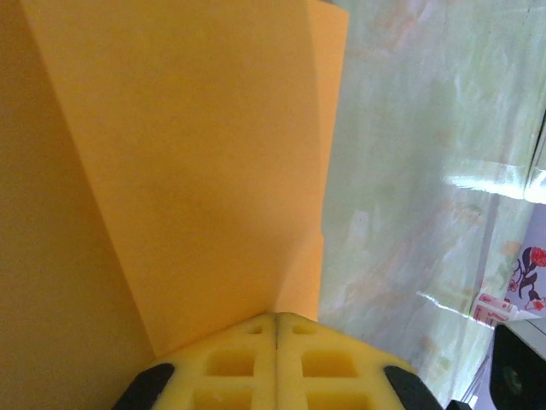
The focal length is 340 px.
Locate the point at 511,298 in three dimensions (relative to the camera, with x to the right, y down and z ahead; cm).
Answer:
(39.9, 15.7, 55.6)

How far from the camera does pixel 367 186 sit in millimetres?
115

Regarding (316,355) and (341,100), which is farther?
(341,100)

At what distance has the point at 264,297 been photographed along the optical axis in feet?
0.292

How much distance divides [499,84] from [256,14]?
0.194 metres

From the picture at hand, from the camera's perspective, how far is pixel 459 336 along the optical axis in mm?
321

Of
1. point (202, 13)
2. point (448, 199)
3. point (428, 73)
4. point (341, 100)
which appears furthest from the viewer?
point (448, 199)

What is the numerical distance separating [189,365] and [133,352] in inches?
0.45

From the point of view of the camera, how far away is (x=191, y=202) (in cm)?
6.6

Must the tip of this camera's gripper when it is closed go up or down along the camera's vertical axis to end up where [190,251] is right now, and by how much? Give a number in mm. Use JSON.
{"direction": "up", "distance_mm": 20}

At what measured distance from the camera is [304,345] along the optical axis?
0.072 metres

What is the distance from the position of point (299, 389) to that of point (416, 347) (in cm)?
19.4

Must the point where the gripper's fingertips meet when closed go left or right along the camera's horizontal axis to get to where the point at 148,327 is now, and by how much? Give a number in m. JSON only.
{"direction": "left", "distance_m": 0.026}

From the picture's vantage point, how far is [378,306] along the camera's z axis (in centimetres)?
15.0

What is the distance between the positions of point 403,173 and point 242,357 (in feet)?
0.317

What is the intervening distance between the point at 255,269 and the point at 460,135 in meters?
0.142

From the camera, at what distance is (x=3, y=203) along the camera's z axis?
0.045 meters

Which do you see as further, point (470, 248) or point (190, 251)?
point (470, 248)

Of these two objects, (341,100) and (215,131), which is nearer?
(215,131)

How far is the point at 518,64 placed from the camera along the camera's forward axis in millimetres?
216

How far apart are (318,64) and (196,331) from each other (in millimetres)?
69

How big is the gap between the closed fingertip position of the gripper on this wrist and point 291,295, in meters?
0.006

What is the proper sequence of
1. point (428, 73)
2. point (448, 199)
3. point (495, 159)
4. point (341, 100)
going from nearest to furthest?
point (341, 100), point (428, 73), point (448, 199), point (495, 159)

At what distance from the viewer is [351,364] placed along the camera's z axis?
0.223 ft

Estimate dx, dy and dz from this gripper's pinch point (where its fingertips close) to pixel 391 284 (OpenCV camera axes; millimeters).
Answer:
(54, 7, 60)

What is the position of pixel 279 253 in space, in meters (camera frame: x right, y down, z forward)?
(0.002, 0.013, 0.089)

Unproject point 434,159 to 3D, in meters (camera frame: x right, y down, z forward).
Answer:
(0.074, -0.021, 0.154)
